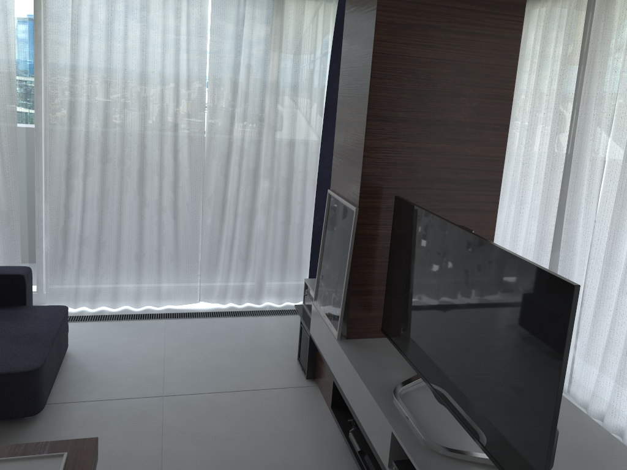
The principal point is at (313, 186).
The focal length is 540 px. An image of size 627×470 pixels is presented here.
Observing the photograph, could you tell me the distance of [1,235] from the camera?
393 cm

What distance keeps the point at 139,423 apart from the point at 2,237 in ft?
6.44

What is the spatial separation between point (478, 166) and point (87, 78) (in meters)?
2.73

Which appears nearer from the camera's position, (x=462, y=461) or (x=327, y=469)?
(x=462, y=461)

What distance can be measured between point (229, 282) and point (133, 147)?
1.29m

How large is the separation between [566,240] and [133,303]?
123 inches

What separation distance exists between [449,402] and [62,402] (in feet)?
6.86

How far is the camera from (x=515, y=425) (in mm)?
1682

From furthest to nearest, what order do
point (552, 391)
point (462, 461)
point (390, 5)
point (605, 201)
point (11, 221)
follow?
1. point (11, 221)
2. point (605, 201)
3. point (390, 5)
4. point (462, 461)
5. point (552, 391)

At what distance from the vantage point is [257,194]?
426 centimetres

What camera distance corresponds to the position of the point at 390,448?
2098mm

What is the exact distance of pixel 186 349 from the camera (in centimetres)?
362

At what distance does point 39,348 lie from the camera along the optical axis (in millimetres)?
2900

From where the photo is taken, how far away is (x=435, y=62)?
8.71 ft

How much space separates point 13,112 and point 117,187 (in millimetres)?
866

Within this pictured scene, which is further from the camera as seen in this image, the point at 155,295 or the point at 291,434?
the point at 155,295

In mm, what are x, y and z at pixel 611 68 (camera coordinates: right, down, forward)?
(1696, -672, 3080)

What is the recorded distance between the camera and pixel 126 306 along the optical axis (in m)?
4.22

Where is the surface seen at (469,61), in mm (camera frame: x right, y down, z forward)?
(777, -625, 2697)

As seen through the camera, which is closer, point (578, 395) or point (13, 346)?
point (13, 346)

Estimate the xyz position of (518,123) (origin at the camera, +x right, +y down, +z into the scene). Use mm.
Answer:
(1483, -455, 3915)

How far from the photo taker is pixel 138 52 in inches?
153

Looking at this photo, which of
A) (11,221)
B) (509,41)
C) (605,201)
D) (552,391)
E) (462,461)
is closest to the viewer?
(552,391)
